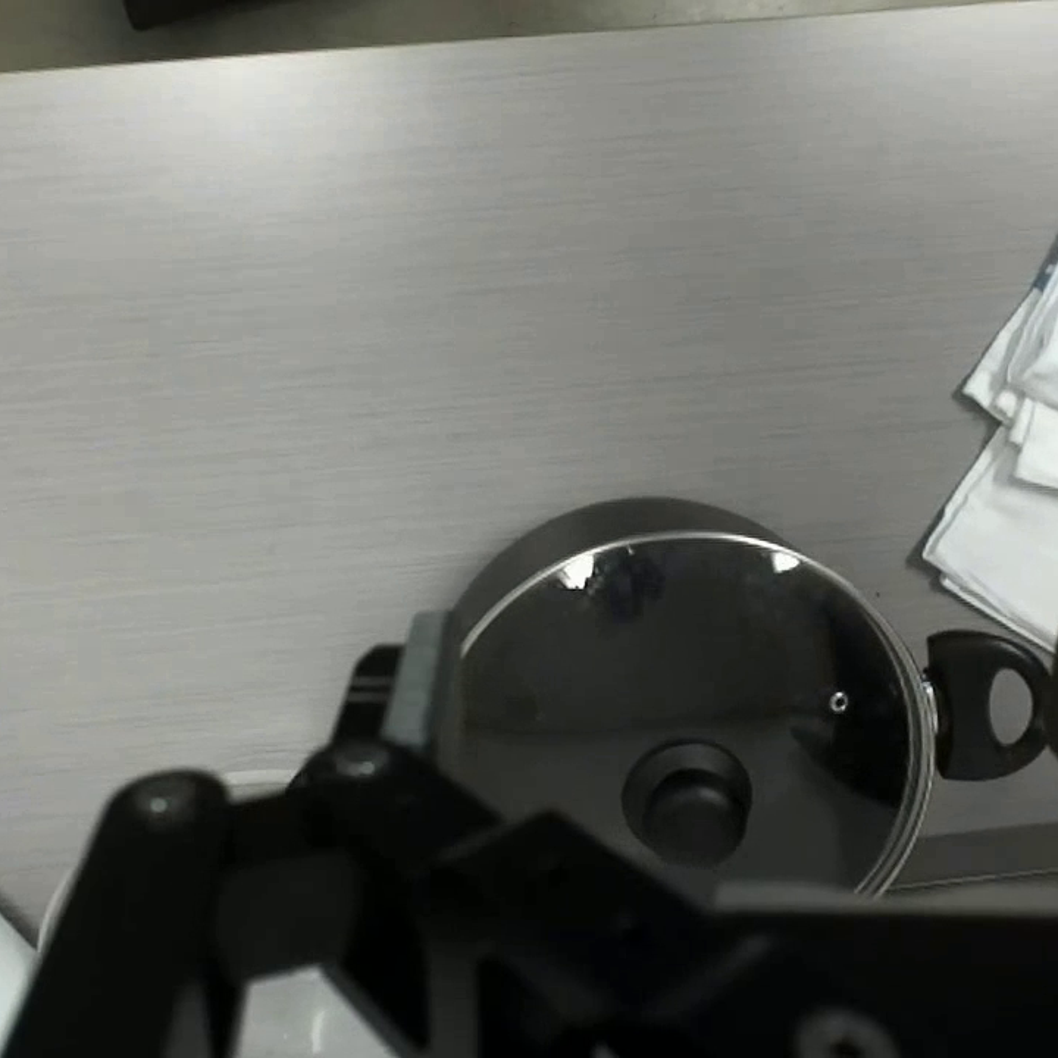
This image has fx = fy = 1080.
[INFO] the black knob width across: 0.058 metres
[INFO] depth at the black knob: 0.477 metres
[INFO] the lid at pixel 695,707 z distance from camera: 0.509 metres
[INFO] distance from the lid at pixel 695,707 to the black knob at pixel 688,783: 0.044 metres
